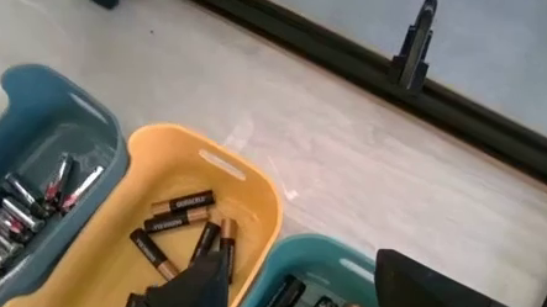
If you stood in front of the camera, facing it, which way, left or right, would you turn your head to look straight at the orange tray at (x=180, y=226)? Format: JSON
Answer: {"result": "right"}
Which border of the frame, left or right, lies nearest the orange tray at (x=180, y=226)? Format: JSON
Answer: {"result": "left"}
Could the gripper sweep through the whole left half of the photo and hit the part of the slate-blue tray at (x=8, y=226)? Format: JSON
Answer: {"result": "yes"}
